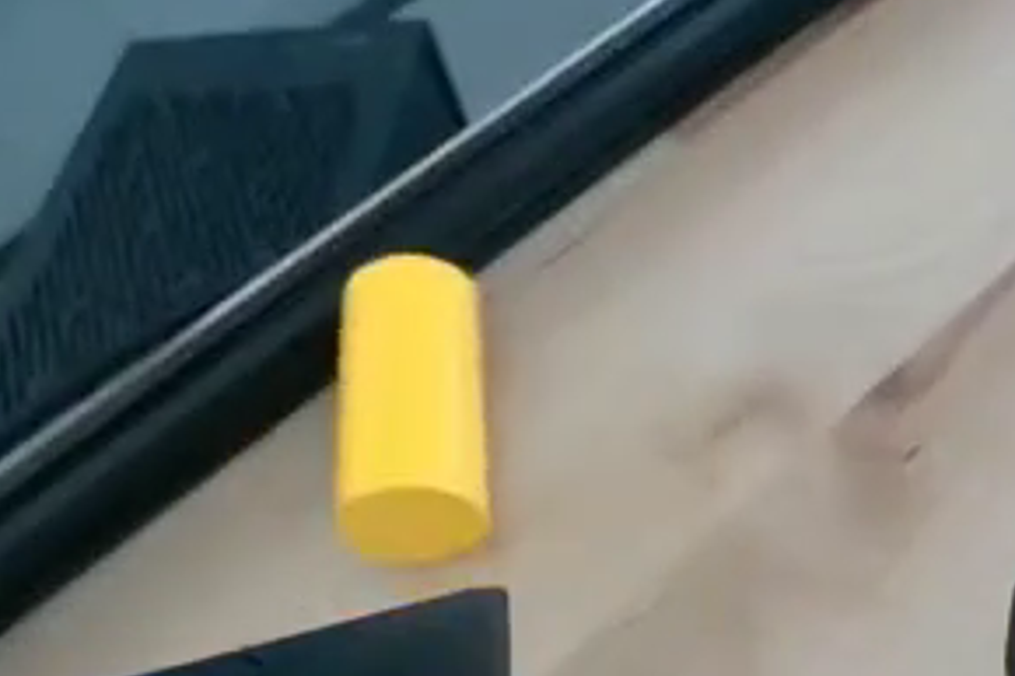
Please, the length of the yellow bar block seen at (411, 334)? (in cm) No need to be exact. Just the number.
7
How much is the width of the yellow bar block seen at (411, 334)? (in cm) No need to be exact. Just the number.
3
the depth at the yellow bar block seen at (411, 334)? (in cm) No need to be exact. Just the number.
25
